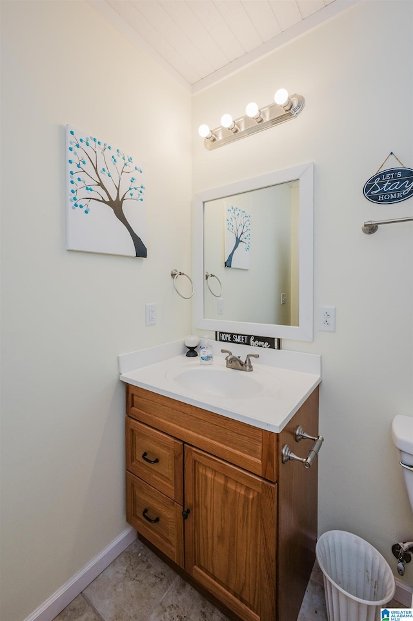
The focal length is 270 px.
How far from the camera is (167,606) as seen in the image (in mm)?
1117

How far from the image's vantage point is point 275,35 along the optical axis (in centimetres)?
136

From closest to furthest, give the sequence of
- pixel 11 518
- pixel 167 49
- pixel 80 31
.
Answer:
1. pixel 11 518
2. pixel 80 31
3. pixel 167 49

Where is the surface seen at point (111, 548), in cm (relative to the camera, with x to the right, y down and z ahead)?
(-47, 117, 131)

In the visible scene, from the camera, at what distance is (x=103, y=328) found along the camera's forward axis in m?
1.27

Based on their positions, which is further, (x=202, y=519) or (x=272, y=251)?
(x=272, y=251)

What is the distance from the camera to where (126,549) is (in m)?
1.37

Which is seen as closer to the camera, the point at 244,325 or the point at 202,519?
the point at 202,519

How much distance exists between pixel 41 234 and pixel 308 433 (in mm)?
1375

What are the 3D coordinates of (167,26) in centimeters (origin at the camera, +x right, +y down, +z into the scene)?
(-19, -140, 131)

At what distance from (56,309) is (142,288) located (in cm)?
47

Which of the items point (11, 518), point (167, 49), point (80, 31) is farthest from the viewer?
point (167, 49)

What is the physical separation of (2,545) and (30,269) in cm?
98

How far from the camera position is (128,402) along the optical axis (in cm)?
134

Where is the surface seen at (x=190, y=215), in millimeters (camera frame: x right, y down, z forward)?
(-109, -626, 1752)

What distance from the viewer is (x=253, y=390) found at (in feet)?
4.15

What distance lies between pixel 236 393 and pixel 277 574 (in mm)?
650

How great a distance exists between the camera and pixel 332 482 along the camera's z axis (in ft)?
4.16

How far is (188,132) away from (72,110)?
81cm

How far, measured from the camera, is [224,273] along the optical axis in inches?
65.3

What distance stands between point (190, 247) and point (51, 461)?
1.35m

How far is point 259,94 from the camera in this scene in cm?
143

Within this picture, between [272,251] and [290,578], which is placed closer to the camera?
[290,578]
